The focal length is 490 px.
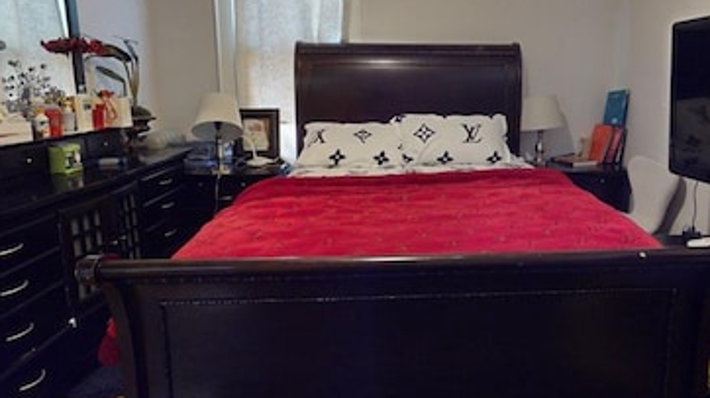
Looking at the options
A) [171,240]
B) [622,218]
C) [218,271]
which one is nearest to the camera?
[218,271]

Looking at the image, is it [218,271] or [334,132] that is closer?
[218,271]

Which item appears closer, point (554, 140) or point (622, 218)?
point (622, 218)

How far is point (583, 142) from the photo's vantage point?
11.3 feet

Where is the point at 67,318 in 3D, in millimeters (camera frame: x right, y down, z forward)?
(-1144, 470, 2231)

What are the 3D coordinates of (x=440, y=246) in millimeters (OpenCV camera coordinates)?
(302, 154, 1677)

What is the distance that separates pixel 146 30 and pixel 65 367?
88.1 inches

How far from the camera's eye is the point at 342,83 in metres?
3.34

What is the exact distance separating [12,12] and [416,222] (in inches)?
80.3

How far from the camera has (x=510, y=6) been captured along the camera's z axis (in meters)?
3.31

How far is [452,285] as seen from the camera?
127cm

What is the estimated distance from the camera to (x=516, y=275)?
4.07 ft

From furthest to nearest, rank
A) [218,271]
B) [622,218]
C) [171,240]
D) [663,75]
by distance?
1. [171,240]
2. [663,75]
3. [622,218]
4. [218,271]

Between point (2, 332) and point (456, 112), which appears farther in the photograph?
point (456, 112)

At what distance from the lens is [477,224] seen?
1879 millimetres

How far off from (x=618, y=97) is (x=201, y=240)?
2.82m

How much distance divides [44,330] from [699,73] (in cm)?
288

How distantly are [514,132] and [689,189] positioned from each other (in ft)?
3.86

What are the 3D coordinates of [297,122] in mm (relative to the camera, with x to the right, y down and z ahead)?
(-377, -548, 3477)

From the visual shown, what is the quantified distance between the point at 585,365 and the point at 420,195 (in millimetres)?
1186

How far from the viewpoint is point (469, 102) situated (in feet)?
10.9

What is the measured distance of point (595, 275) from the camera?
1.22m

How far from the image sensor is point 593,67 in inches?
132
